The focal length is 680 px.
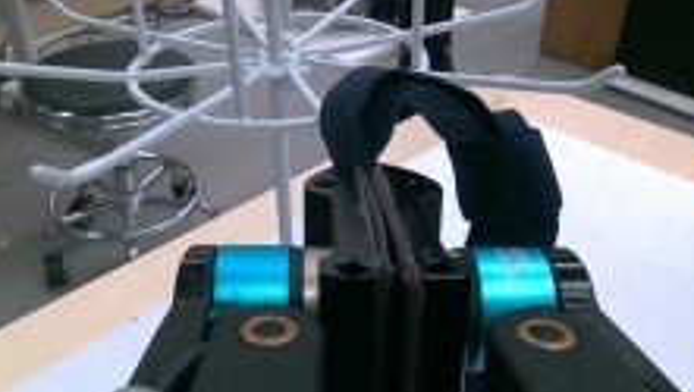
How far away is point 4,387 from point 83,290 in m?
0.09

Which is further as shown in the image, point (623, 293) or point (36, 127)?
point (36, 127)

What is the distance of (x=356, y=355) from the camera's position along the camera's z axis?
0.09 m

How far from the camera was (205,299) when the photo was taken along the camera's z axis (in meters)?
0.09

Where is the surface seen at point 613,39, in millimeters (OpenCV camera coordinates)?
(811, -480, 2135)

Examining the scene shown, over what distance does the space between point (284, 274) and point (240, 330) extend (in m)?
0.02

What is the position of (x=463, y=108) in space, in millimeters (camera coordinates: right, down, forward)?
(21, -16, 125)

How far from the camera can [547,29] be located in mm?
2282

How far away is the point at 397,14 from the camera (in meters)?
2.42

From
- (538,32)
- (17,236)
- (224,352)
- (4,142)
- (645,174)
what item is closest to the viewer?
(224,352)

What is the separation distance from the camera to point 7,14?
5.782 feet

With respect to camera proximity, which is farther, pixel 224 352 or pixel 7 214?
pixel 7 214

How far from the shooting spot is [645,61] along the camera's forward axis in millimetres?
2084

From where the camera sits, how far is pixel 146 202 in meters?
1.56

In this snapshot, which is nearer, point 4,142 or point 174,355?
point 174,355

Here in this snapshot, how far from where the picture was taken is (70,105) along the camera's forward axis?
1140 millimetres

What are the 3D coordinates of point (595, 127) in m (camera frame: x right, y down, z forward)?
(0.229, -0.064, 0.650)

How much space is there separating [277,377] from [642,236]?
1.549 feet

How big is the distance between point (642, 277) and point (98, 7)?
2542mm

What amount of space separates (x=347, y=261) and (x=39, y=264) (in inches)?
59.69

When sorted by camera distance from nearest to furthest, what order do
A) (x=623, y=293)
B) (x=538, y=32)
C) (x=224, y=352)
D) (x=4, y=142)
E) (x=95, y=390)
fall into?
(x=224, y=352)
(x=95, y=390)
(x=623, y=293)
(x=4, y=142)
(x=538, y=32)

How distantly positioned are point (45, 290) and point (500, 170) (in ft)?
4.67

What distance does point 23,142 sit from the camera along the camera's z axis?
1.86 meters
